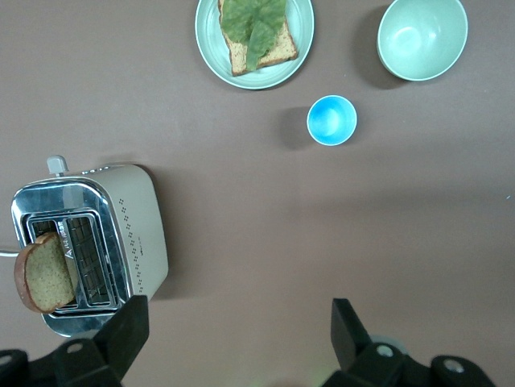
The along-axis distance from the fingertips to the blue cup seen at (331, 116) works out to 39 centimetres.
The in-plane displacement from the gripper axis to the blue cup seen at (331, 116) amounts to 13 centimetres right and 17 centimetres up.
